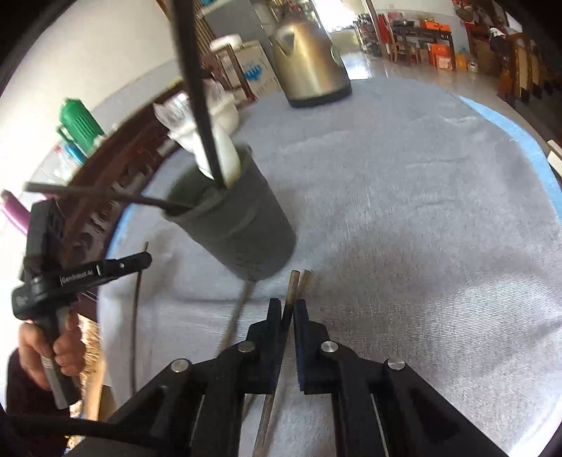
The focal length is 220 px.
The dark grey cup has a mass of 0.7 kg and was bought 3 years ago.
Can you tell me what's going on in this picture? A black gripper holds a thin wooden stick over a table with a grey cover, where a dark grey cup and a metallic kettle stand, while a hand at the left holds another black gripping tool.
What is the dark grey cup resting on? The dark grey cup is on the table with the grey cover.
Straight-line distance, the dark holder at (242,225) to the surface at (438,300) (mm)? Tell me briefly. About 159mm.
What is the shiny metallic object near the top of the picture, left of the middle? It looks like a metal kettle or pitcher.
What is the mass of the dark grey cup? The dark grey cup has a mass of 0.7 kg.
